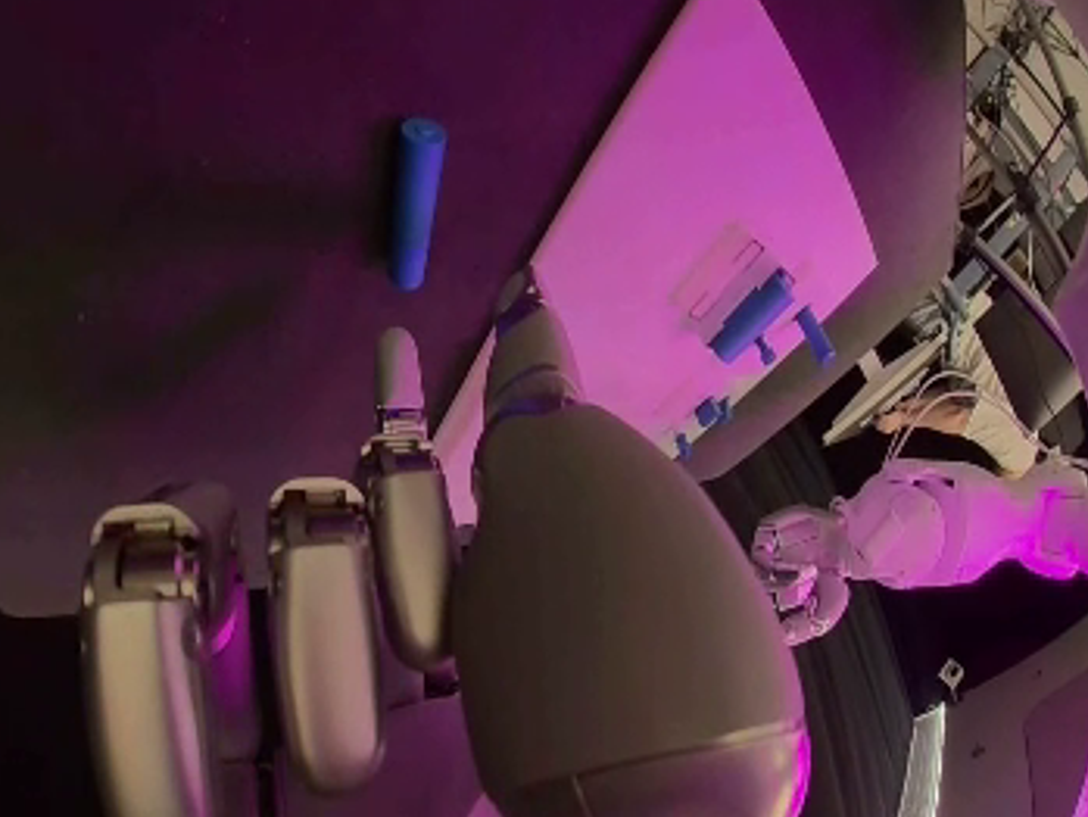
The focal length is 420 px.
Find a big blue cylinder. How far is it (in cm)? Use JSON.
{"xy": [422, 145], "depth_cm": 10.9}
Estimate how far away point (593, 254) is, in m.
0.183
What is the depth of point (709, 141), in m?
0.149
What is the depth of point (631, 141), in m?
0.140
